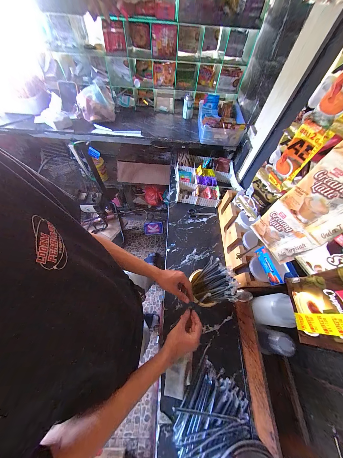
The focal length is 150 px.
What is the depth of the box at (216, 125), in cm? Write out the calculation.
Edge pixels: (197, 123), (245, 123)
Physical span parallel to the image plane: about 27.7 cm
Span in pixels = 245 - 197 = 48 px
Distance = focal length * physical span / span in pixels = 150 * 27.7 / 48 = 86.6 cm
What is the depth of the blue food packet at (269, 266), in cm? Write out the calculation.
Edge pixels: (260, 247), (278, 284)
Physical span parallel to the image plane: about 14.9 cm
Span in pixels = sqrt((278 - 260)^2 + (284 - 247)^2) = 41 px
Distance = focal length * physical span / span in pixels = 150 * 14.9 / 41 = 54.5 cm
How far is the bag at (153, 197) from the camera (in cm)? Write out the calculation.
Edge pixels: (153, 186), (153, 206)
Physical span parallel to the image plane: about 20.9 cm
Span in pixels = 206 - 186 = 20 px
Distance = focal length * physical span / span in pixels = 150 * 20.9 / 20 = 156.8 cm
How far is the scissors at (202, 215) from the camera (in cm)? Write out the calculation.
Edge pixels: (187, 211), (216, 215)
Physical span parallel to the image plane: about 16.2 cm
Span in pixels = sqrt((216 - 187)^2 + (215 - 211)^2) = 29 px
Distance = focal length * physical span / span in pixels = 150 * 16.2 / 29 = 83.8 cm
